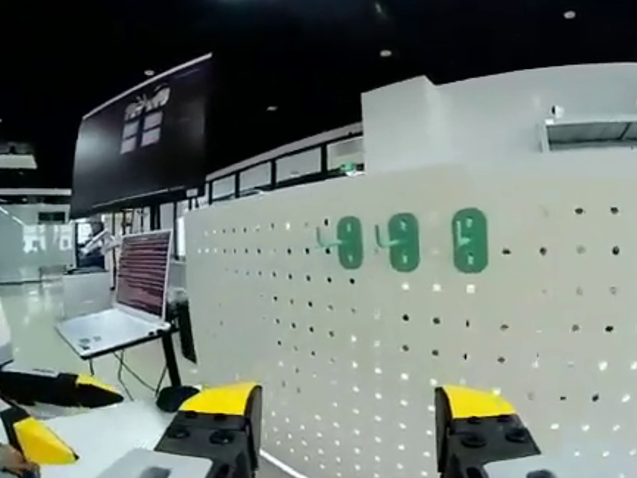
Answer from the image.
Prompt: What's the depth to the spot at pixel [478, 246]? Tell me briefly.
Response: Looking through the camera, the spot at pixel [478, 246] is about 19.1cm away.

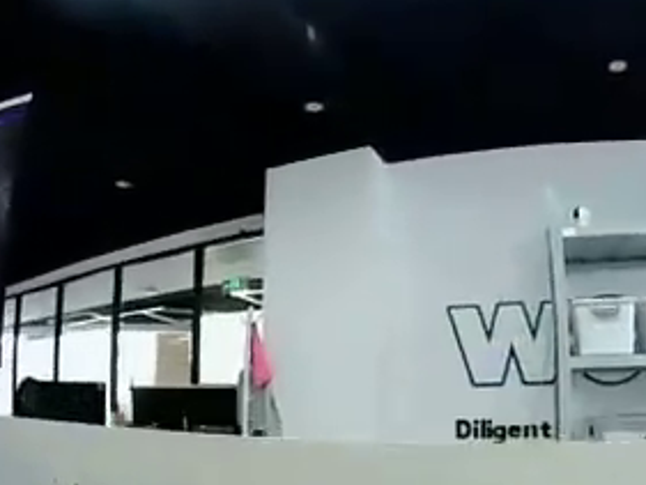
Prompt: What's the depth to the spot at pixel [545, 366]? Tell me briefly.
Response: Looking through the camera, the spot at pixel [545, 366] is about 233.8cm away.

